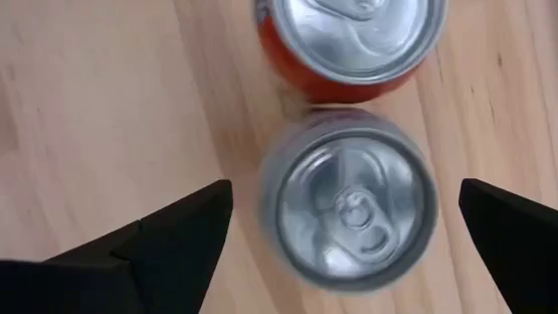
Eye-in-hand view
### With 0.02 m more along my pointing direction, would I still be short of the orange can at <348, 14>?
no

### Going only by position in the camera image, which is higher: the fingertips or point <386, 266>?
the fingertips

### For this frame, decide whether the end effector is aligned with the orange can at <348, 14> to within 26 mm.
no

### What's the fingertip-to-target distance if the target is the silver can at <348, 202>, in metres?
about 0.008 m

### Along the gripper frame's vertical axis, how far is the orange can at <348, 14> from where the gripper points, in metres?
0.055 m up

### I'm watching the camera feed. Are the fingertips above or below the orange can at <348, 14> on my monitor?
below

